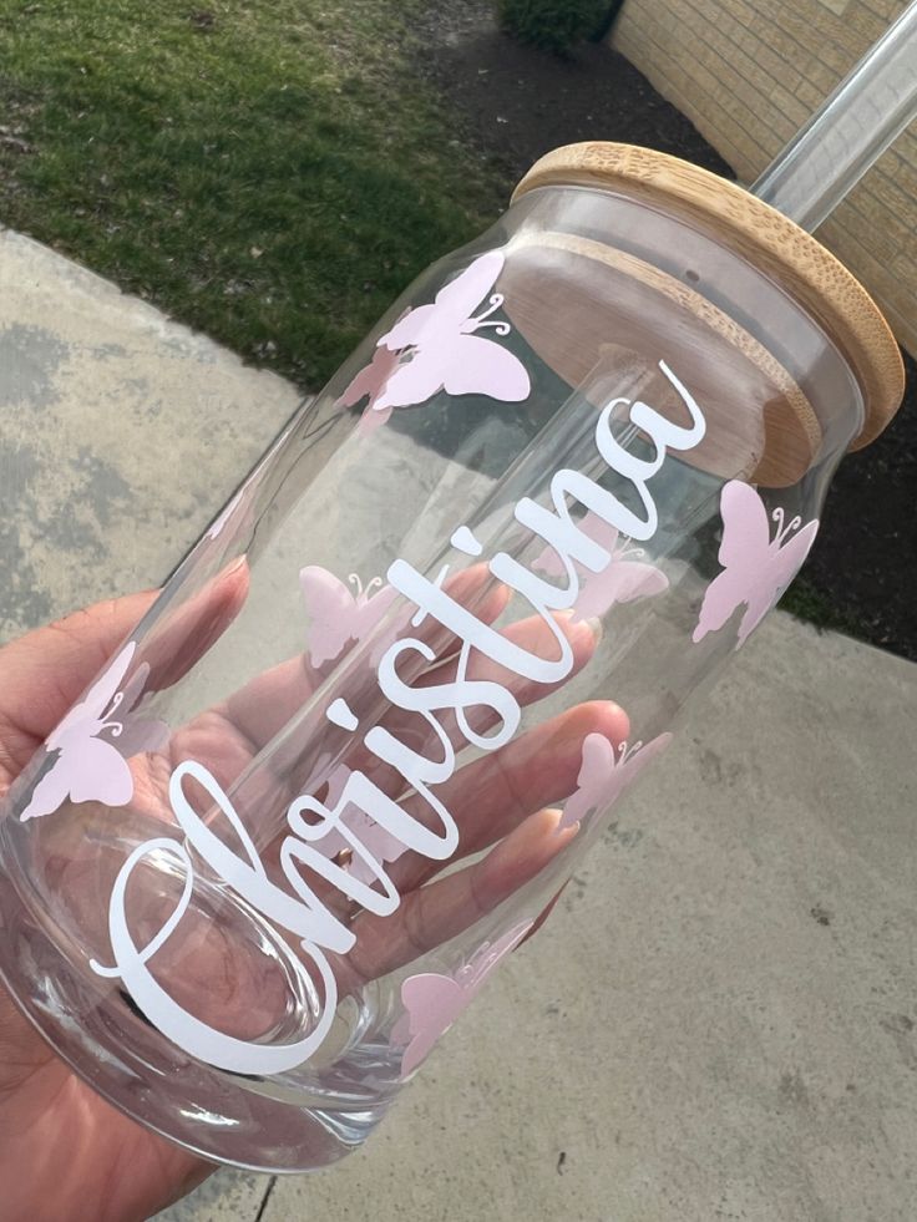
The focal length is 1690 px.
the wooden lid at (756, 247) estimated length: 0.068 m
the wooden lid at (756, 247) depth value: 0.294 m
